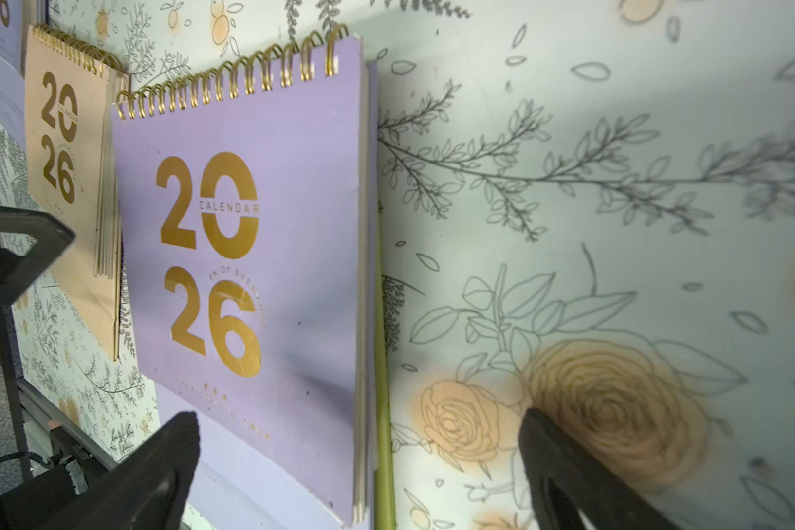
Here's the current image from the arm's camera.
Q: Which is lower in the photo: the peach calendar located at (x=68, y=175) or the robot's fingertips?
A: the robot's fingertips
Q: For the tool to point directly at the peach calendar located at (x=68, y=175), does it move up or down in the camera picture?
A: up
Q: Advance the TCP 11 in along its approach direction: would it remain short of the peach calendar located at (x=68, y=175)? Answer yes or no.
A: no
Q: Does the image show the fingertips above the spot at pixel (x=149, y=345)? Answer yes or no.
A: no
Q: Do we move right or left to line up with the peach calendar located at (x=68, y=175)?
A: left
